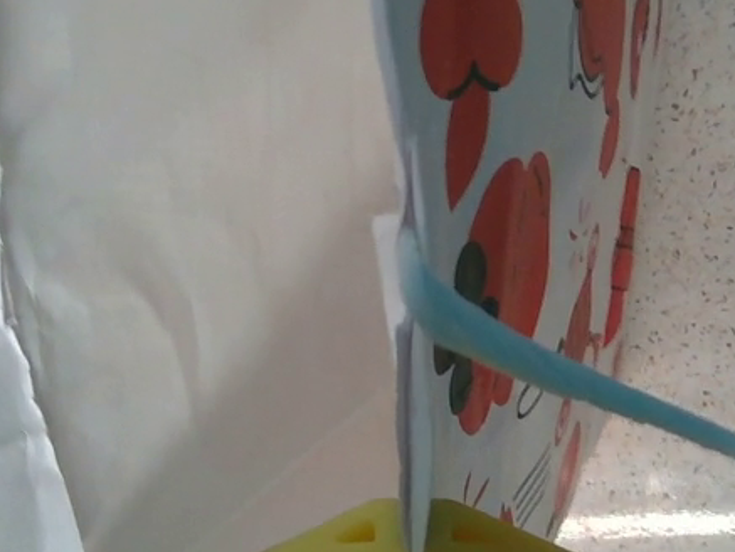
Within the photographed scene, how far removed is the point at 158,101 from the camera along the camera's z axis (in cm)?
37.0

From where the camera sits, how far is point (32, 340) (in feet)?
1.242

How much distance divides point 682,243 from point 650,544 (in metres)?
0.153

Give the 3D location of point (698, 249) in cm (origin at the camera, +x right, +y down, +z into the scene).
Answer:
(15.3, -1.2, 29.5)

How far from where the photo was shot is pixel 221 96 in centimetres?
36.6

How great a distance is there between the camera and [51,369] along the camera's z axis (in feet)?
1.245

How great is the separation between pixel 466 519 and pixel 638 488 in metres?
0.281

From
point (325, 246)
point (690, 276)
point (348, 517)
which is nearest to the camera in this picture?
point (348, 517)

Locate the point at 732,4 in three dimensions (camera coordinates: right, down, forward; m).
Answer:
(0.158, -0.118, 0.276)

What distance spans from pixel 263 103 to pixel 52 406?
207 millimetres

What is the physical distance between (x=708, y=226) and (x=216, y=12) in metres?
0.273

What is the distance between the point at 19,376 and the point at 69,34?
0.192 meters

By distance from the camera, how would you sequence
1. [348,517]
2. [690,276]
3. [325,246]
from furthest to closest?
[325,246] > [690,276] > [348,517]

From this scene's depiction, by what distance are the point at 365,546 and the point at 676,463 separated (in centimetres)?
28.7

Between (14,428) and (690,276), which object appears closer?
(690,276)

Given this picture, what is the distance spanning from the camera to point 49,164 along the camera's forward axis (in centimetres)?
37.7

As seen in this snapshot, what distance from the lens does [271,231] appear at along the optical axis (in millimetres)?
367

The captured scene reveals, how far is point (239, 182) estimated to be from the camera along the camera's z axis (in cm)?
36.9

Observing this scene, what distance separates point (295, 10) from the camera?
35.0 centimetres

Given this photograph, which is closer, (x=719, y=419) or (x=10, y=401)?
(x=719, y=419)

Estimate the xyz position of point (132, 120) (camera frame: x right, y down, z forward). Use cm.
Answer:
(-13.0, -8.6, 37.2)

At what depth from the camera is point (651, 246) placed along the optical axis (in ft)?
0.998

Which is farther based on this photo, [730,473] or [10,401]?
[10,401]
